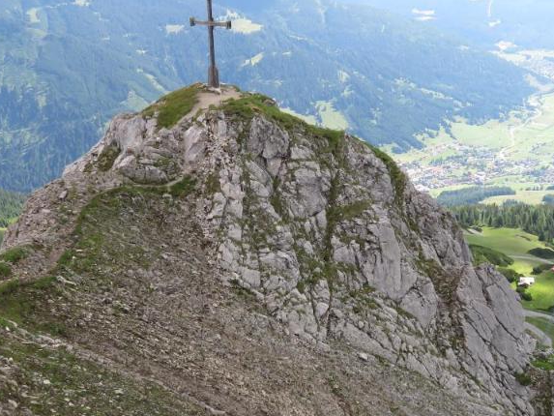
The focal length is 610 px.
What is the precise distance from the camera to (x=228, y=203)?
56.3 meters

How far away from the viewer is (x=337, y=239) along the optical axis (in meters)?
58.0

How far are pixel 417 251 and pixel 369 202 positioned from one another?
7.59 m

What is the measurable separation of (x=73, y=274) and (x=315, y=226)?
22.7 metres

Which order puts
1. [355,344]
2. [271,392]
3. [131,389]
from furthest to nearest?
[355,344], [271,392], [131,389]

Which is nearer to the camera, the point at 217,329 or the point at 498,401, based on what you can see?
the point at 217,329

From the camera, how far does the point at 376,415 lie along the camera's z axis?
45.9 meters

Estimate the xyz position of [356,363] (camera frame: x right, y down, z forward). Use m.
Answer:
(6.65, 12.88, 50.38)

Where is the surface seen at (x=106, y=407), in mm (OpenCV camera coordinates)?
(-9054, 10808, 34267)

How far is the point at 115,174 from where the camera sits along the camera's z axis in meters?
59.2

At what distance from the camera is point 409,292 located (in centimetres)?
5773

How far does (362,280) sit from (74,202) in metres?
26.2

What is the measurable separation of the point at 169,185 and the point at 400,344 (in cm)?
2568

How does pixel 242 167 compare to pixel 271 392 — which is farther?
pixel 242 167

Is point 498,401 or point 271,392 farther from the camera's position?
point 498,401

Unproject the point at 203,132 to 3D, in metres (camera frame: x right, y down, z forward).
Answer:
(-7.07, -7.43, 61.46)

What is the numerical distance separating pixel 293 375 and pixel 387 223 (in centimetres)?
1997

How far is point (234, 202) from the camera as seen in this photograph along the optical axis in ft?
185

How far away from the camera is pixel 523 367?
60349mm

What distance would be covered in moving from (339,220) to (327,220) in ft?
4.02

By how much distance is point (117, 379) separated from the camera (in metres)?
37.1

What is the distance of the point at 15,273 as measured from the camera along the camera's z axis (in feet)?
144

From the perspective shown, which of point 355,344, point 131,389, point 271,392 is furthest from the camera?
point 355,344
